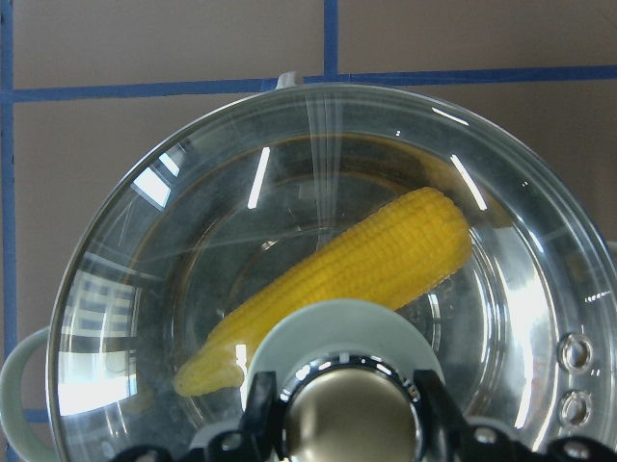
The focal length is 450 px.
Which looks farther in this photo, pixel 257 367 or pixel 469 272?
pixel 469 272

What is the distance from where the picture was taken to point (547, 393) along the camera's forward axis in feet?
0.683

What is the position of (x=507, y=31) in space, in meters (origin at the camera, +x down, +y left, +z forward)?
(-0.140, -0.137, 0.314)

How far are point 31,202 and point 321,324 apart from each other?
0.903 feet

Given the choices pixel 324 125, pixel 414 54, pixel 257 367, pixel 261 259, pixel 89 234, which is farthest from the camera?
pixel 414 54

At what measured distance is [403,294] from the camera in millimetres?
229

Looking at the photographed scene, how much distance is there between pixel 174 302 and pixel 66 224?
14.1 centimetres

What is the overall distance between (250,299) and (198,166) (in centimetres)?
8.1

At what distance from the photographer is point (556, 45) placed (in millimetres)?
313

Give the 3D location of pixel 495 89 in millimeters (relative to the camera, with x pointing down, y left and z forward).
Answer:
(-98, -127, 314)

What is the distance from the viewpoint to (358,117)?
0.678 feet

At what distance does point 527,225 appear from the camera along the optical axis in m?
0.205

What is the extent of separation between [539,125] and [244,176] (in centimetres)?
21.6

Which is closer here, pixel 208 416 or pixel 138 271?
pixel 138 271

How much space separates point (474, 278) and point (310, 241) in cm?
9.7

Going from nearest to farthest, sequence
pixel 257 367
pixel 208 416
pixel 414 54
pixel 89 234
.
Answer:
pixel 257 367
pixel 89 234
pixel 208 416
pixel 414 54

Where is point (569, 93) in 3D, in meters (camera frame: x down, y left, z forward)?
(-0.095, -0.179, 0.312)

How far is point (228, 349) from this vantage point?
0.235 meters

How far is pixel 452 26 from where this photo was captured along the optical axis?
12.43 inches

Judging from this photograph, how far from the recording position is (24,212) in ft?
1.072

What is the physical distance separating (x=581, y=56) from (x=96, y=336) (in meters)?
0.352

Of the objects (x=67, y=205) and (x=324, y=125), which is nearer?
(x=324, y=125)

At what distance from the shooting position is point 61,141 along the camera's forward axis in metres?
0.326
